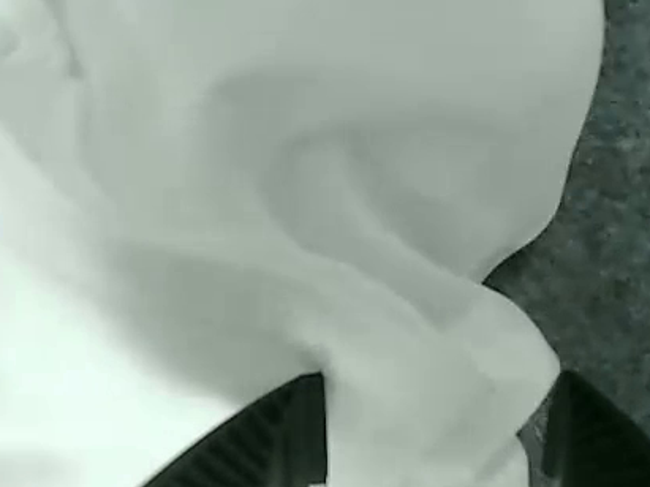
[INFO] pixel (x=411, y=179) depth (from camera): 156 millimetres
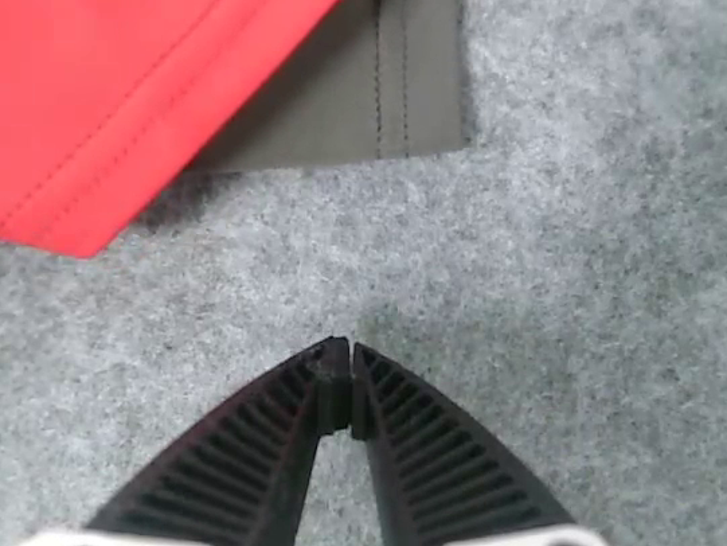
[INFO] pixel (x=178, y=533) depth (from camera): 79 millimetres
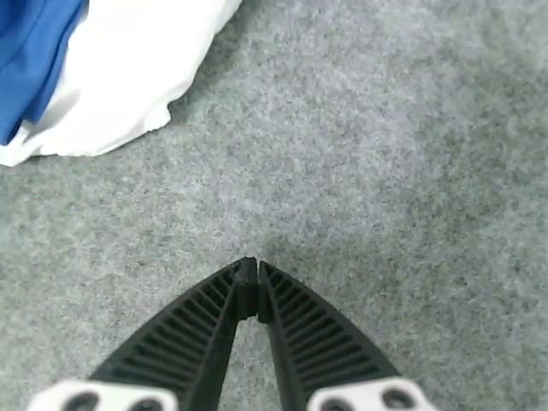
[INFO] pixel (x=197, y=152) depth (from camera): 141 millimetres
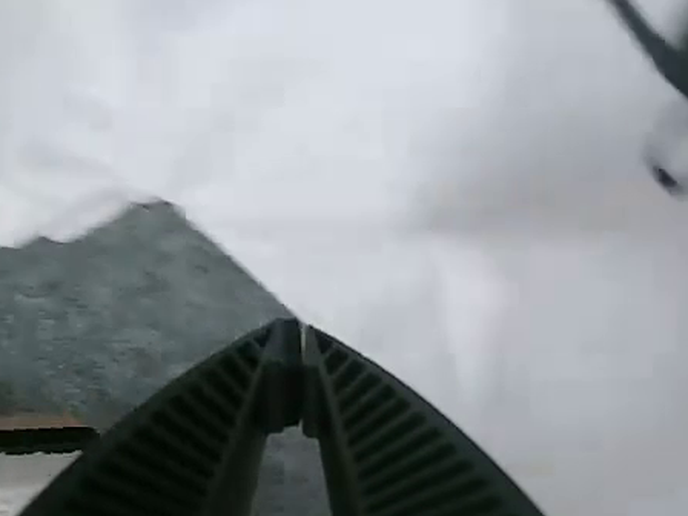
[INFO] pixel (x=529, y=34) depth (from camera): 147 millimetres
